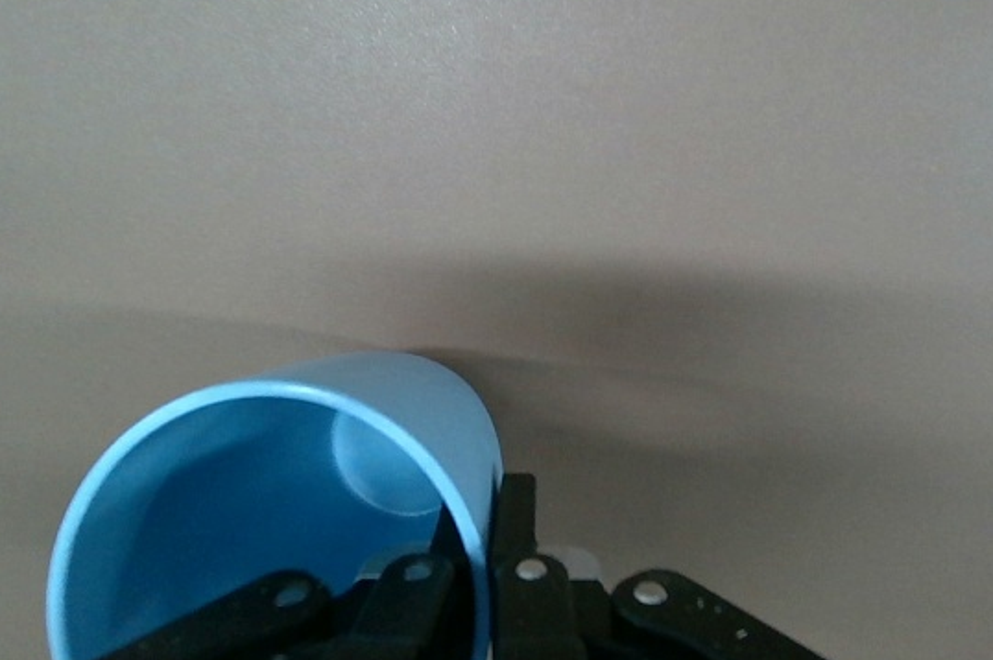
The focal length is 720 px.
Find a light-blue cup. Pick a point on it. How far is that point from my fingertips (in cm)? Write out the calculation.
Where the fingertips would meet: at (490, 515), depth ≈ 16.4 cm
Light-blue cup: at (318, 467), depth ≈ 20.2 cm
Ahead = object depth - fingertip depth = 20.2 - 16.4 = 3.8 cm
Right of the fingertips ≈ -5.1 cm
Down from the fingertips ≈ 0.1 cm
Straight-line distance = √(ahead² + right² + down²) = √(3.8² + (-5.1)² + 0.1²) = 6.4 cm
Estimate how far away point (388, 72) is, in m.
0.213
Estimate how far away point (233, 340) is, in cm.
22.7
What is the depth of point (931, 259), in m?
0.223
